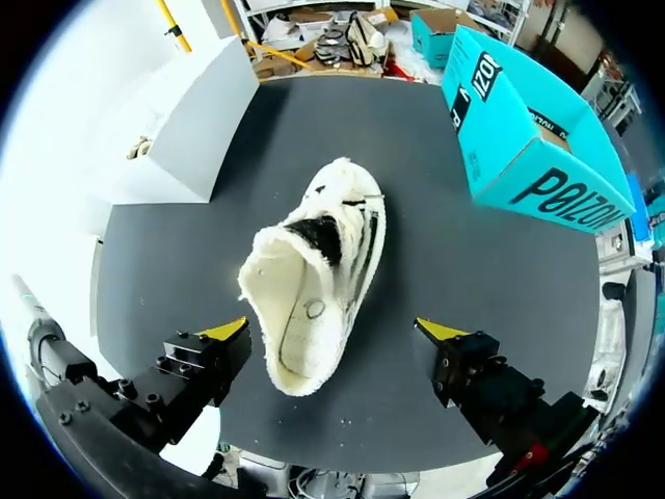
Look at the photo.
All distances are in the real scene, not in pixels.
**Give me the direct distance from the spot at <426, 69> to the spot at <362, 115>.**
Estimated: 131.1 centimetres.

**Give me the direct distance from the spot at <502, 191> to the spot at <206, 214>.**
Estimated: 41.8 centimetres.

**Give me the direct distance from the spot at <291, 59> to the spot at <207, 309>.**
Estimated: 195.9 centimetres.

**How far back is the spot at <362, 115> relative to the spot at <207, 309>, as seen by the camera?**
Around 5.0 centimetres deeper.

